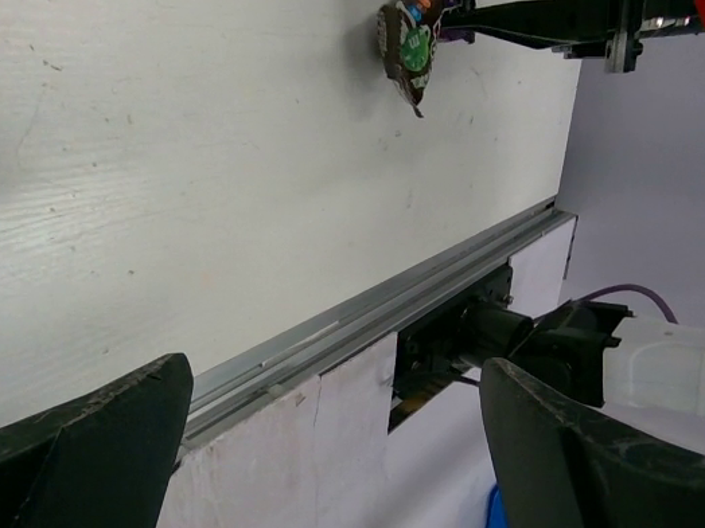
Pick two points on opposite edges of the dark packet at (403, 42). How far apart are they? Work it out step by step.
True size: about 3.3 cm
Edges: (378, 35), (435, 52)
Size in pixels = sqrt((435 - 378)^2 + (52 - 35)^2) = 59 px
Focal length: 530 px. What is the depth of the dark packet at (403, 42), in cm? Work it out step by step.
Depth = focal length * true size / size in pixels = 530 * 3.3 / 59 = 29.6 cm
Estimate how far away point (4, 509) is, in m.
0.073
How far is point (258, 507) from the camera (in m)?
0.363
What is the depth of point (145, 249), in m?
0.240
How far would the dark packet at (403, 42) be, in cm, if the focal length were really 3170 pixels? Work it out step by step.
Depth = focal length * true size / size in pixels = 3170 * 3.3 / 59 = 177.3 cm
